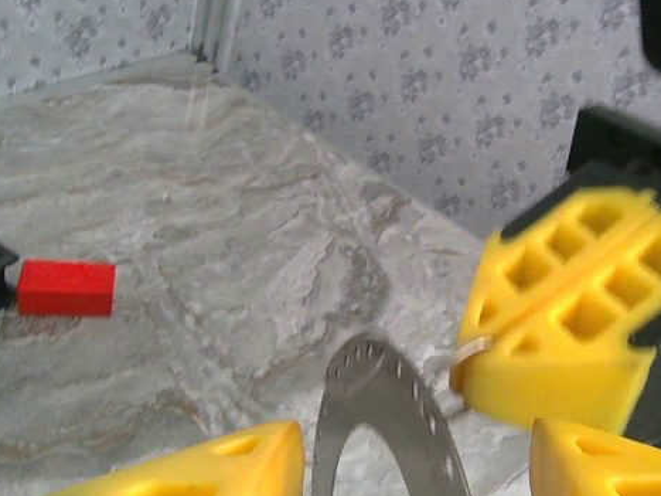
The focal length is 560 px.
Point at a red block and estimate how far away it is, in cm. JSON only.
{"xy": [53, 288], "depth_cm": 39.0}
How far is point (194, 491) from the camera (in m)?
0.071
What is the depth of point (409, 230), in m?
0.652
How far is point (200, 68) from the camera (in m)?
0.740
